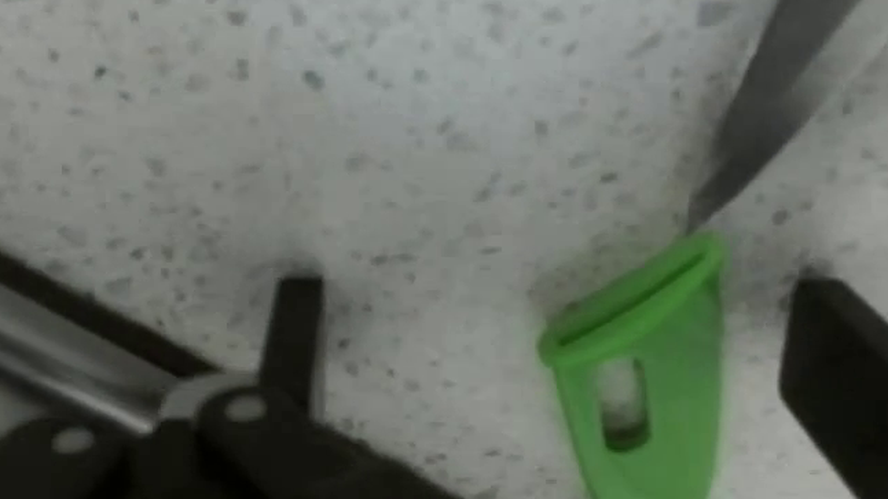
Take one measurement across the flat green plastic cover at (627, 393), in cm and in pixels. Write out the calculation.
Physical size ≈ 2.8 cm
Edges: (556, 393), (720, 393)
Size in pixels = 720 − 556 = 164 px
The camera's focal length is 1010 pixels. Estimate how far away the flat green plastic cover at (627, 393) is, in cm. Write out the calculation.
Depth = focal length × physical size ÷ size in pixels = 1010 × 2.8 ÷ 164 = 17.2 cm
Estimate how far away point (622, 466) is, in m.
0.180
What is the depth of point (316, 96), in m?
0.137
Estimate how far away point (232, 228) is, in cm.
15.1
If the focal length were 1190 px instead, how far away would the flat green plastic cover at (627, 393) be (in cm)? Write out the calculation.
Depth = focal length × physical size ÷ size in pixels = 1190 × 2.8 ÷ 164 = 20.3 cm
